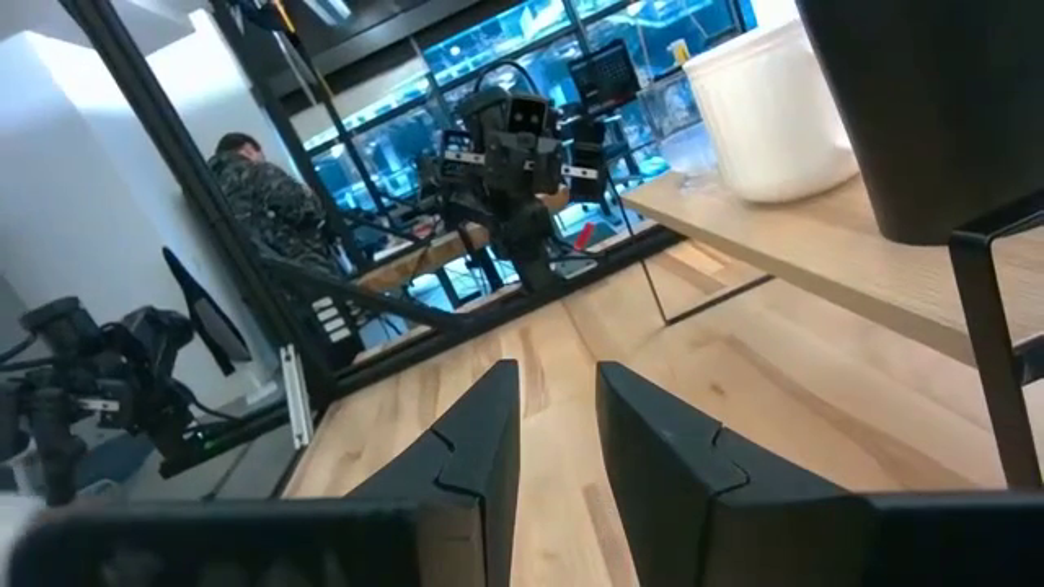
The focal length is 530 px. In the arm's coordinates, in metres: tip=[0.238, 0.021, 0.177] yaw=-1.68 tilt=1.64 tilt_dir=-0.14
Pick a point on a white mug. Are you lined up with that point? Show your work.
White mug: pixel (767, 106)
Where the gripper would land, going straight down: below the picture
Offset right in the picture ≈ 0.129 m
Offset up in the picture ≈ 0.184 m
Picture right, in the arm's axes = (cos(yaw), sin(yaw)) = (cos(-1.68), sin(-1.68)) = (-0.109, -0.994)
Picture up, in the arm's axes = (-sin(yaw), cos(yaw)) = (0.994, -0.109)
Move = offset right * picture right + offset up * picture up = 0.129 * (-0.109, -0.994) + 0.184 * (0.994, -0.109) = (0.169, -0.148) m
Target = tip + move = (0.238, 0.021) + (0.169, -0.148) = (0.407, -0.127) m
Distance to move = sqrt(0.169^2 + (-0.148)^2) = 0.225 m
Lined up (within 0.02 m)? 0.225 >= 0.02, so no
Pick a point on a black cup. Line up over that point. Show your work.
Black cup: pixel (938, 106)
Where the gripper would land, going straight down: below the picture
Offset right in the picture ≈ 0.136 m
Offset up in the picture ≈ 0.081 m
Picture right, in the arm's axes = (cos(yaw), sin(yaw)) = (cos(-1.68), sin(-1.68)) = (-0.109, -0.994)
Picture up, in the arm's axes = (-sin(yaw), cos(yaw)) = (0.994, -0.109)
Move = offset right * picture right + offset up * picture up = 0.136 * (-0.109, -0.994) + 0.081 * (0.994, -0.109) = (0.066, -0.144) m
Target = tip + move = (0.238, 0.021) + (0.066, -0.144) = (0.304, -0.123) m
Distance to move = sqrt(0.066^2 + (-0.144)^2) = 0.158 m
Lined up before moving (within 0.02 m)? 0.158 >= 0.02, so no
